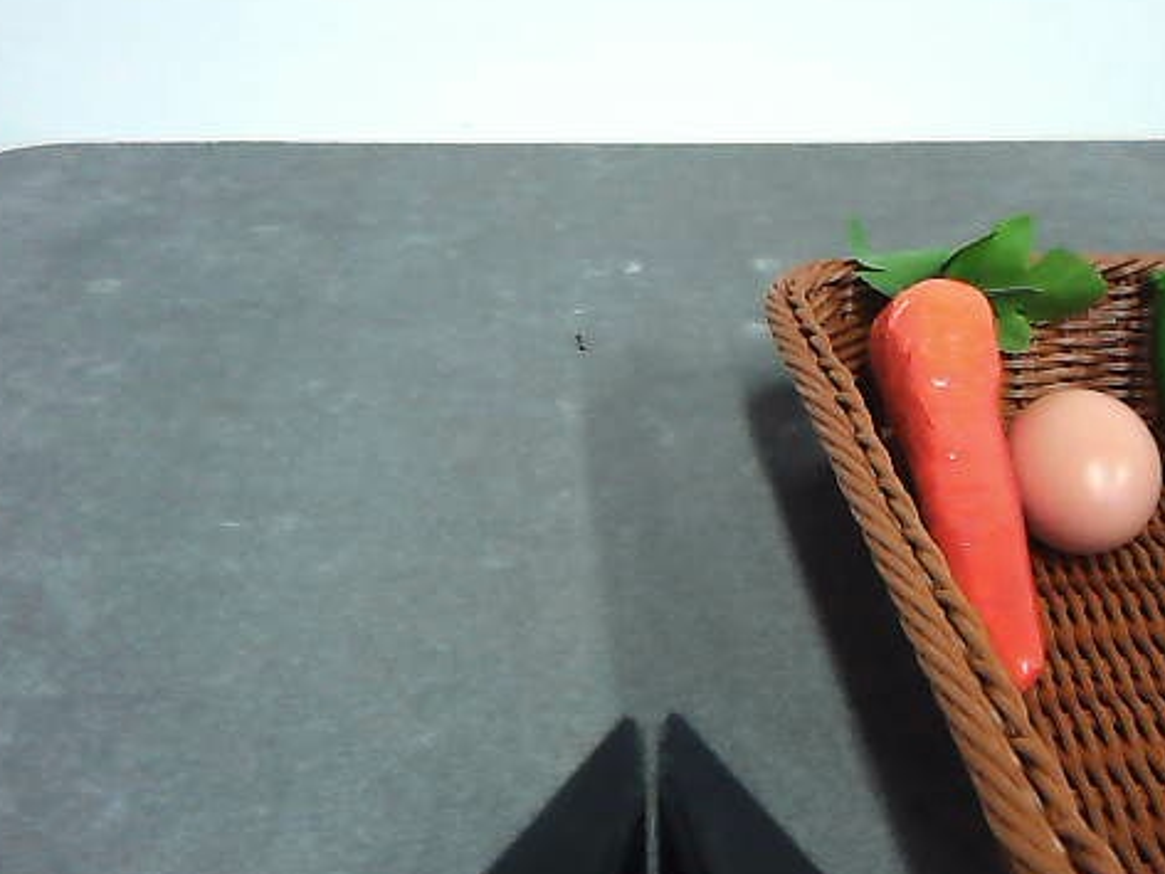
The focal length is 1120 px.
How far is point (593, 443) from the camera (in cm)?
40.8
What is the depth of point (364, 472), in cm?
38.6
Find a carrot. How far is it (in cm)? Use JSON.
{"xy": [934, 339], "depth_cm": 33.6}
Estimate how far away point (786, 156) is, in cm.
70.2
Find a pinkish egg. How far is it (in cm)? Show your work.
Position in the image: (1087, 462)
Endpoints: (1071, 391), (1106, 550)
Size in pixels = √((1106 − 1071)² + (550 − 391)²) = 163 px
Physical size ≈ 4.9 cm
Distance from the camera = focal length × physical size / size in pixels = 1120 × 4.9 / 163 = 33.7 cm
